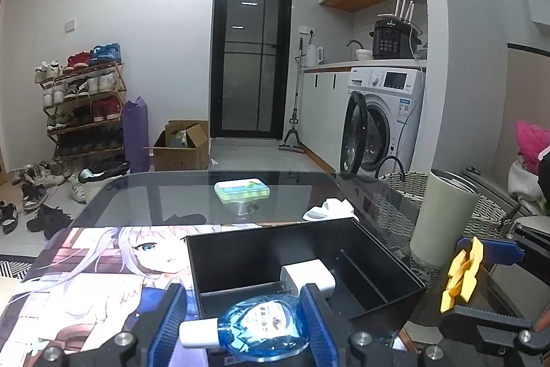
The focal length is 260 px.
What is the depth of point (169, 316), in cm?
9.3
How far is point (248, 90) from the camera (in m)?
2.38
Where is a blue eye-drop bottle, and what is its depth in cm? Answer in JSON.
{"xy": [262, 329], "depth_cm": 10.0}
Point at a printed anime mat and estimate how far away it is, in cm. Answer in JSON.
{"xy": [78, 278], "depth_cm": 25.6}
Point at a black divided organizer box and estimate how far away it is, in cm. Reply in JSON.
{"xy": [408, 282], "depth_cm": 18.3}
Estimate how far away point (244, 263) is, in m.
0.25
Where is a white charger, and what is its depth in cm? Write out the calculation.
Position in the image: (309, 276)
Opposite edges: (280, 272), (335, 280)
Apparent span = sqrt((335 - 280)^2 + (280 - 272)^2) = 56 px
Real span ≈ 5.6 cm
Distance from the camera = focal length * real span / apparent span = 260 * 5.6 / 56 = 26.0 cm
